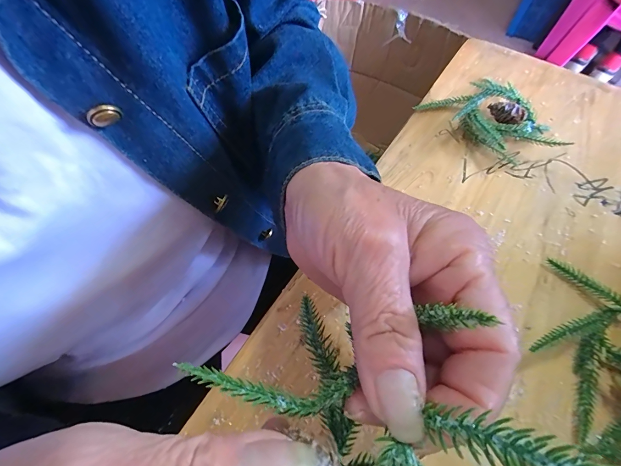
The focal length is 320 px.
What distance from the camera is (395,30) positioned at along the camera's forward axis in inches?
37.02

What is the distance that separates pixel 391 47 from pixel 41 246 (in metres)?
1.113

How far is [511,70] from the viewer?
0.395 m

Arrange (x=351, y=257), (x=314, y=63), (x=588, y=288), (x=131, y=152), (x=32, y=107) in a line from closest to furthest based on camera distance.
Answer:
(x=351, y=257) < (x=32, y=107) < (x=131, y=152) < (x=314, y=63) < (x=588, y=288)

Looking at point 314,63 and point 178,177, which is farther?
point 314,63

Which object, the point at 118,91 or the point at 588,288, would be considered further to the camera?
the point at 588,288

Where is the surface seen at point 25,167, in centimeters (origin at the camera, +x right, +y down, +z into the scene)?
(-12.7, -2.9, 14.1)

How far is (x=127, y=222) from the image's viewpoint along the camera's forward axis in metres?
0.181

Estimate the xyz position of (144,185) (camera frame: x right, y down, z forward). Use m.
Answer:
(-0.093, -0.026, 0.177)

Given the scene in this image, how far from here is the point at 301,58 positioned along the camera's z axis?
8.61 inches

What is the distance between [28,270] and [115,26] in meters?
0.123

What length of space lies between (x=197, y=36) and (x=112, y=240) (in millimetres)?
123

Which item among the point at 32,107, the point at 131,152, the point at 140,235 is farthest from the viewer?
the point at 140,235

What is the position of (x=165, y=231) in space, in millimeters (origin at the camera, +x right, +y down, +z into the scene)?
(-92, -1, 201)

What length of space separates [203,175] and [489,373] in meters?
0.176

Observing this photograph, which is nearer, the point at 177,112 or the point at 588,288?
the point at 177,112

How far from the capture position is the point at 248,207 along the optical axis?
0.263 meters

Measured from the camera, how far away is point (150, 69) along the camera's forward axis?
14.5 centimetres

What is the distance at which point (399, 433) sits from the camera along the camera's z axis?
0.095 m

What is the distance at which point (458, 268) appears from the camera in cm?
10.9

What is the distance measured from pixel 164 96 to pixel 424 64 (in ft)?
3.356

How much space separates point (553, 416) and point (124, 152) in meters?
0.311

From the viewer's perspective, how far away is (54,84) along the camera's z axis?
0.440ft
